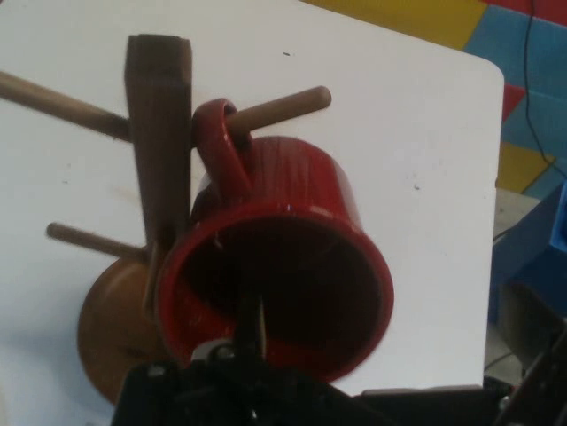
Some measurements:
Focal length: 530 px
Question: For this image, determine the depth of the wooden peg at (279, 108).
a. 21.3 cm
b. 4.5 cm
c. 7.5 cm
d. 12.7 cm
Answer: a

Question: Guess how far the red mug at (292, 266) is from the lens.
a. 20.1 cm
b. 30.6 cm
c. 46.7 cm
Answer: b

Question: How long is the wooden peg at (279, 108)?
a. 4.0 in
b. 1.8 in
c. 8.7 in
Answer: b

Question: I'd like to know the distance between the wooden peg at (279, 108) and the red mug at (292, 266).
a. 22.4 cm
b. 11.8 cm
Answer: b

